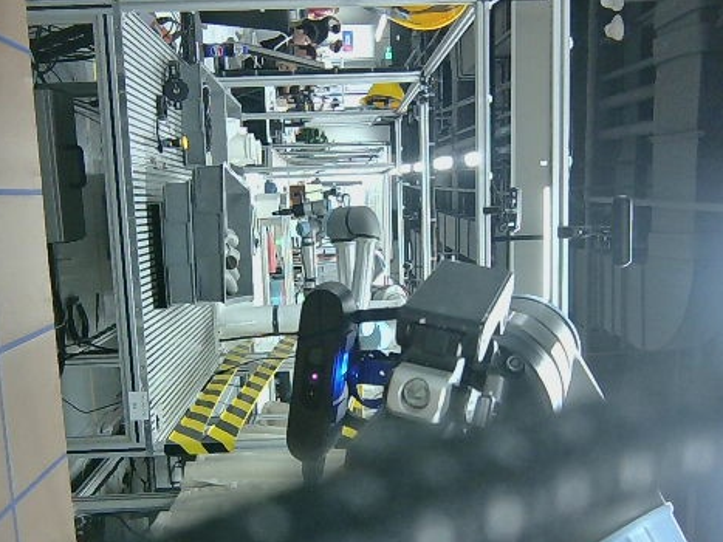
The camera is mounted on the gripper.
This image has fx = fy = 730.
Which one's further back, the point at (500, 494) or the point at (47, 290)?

point at (47, 290)

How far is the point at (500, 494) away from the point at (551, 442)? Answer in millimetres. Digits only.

22

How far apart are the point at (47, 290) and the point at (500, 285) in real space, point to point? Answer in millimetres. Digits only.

1115

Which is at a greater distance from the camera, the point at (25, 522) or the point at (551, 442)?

point at (25, 522)

